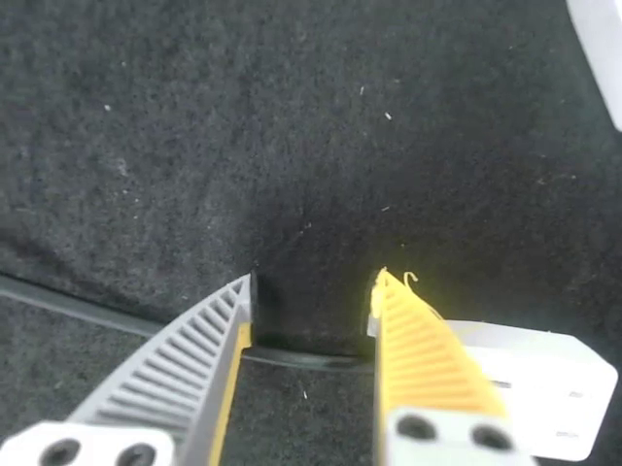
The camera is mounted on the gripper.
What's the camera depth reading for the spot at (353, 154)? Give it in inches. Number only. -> 4.4
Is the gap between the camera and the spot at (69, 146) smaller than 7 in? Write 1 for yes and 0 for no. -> 1
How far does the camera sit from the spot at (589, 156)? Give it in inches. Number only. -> 4.6
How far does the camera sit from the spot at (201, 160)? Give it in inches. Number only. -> 4.3
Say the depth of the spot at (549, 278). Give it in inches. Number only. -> 4.9
